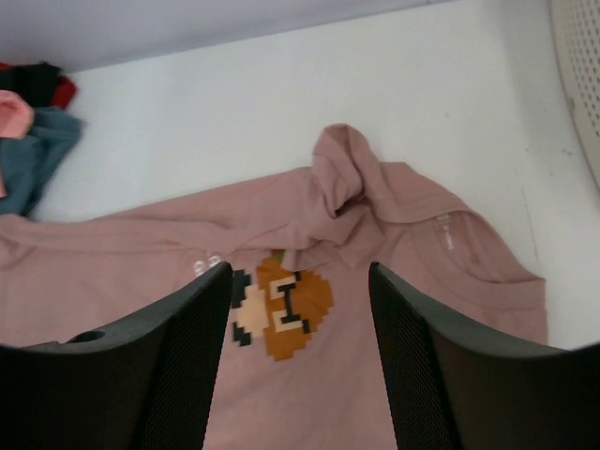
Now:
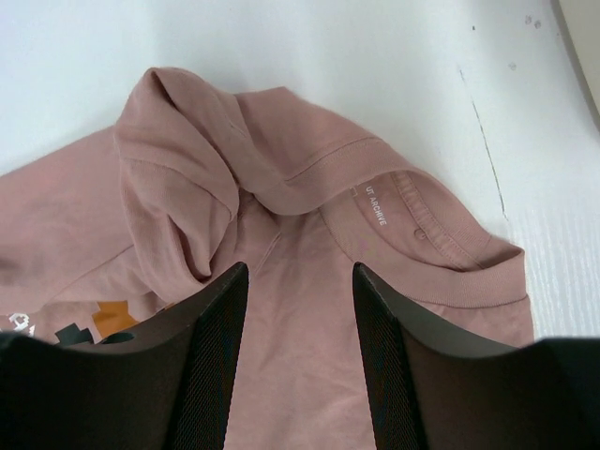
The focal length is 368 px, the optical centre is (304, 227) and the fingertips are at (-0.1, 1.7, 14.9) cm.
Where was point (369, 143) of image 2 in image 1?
[450, 196]
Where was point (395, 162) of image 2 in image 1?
[463, 207]
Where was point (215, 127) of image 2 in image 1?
[364, 160]
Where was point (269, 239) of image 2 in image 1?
[376, 241]
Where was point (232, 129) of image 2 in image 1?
[373, 164]
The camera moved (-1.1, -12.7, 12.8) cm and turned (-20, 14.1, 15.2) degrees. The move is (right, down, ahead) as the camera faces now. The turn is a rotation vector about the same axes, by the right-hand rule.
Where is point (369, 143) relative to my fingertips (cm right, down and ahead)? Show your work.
Same point in image 1: (450, 196)
Lens distortion: small
With the camera's turn undone = (450, 196) rotated by (20, -14.1, -15.2) degrees = (332, 36)
Parallax in y = 36 - 143 = -107 px
Pixels from centre = 36 - 227 = -191 px
Depth = (focal length * move down - pixels from centre * move ahead) / parallax = (368 * (-12.7) - (-191) * 12.8) / (-107) = (-4673.6 - (-2444.8)) / (-107) = -2228.8 / (-107) = 20.8 cm
Right of the camera = (x - centre x) * depth / focal length = (369 - 304) * 20.8 / 368 = 3.7 cm
Down from the camera = (y - centre y) * depth / focal length = (143 - 227) * 20.8 / 368 = -4.7 cm
Offset = (right, down, depth) - fingertips = (3.7, -4.7, 20.8) - (-0.1, 1.7, 14.9) = (3.8, -6.4, 5.9) cm
Between the fingers? no
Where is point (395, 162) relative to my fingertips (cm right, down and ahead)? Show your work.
Same point in image 1: (463, 207)
Lens distortion: small
With the camera's turn undone = (463, 207) rotated by (20, -14.1, -15.2) degrees = (346, 46)
Parallax in y = 46 - 162 = -116 px
Pixels from centre = 46 - 227 = -181 px
Depth = (focal length * move down - pixels from centre * move ahead) / parallax = (368 * (-12.7) - (-181) * 12.8) / (-116) = (-4673.6 - (-2316.8)) / (-116) = -2356.8 / (-116) = 20.3 cm
Right of the camera = (x - centre x) * depth / focal length = (395 - 304) * 20.3 / 368 = 5.0 cm
Down from the camera = (y - centre y) * depth / focal length = (162 - 227) * 20.3 / 368 = -3.6 cm
Offset = (right, down, depth) - fingertips = (5.0, -3.6, 20.3) - (-0.1, 1.7, 14.9) = (5.1, -5.3, 5.4) cm
Between the fingers? no
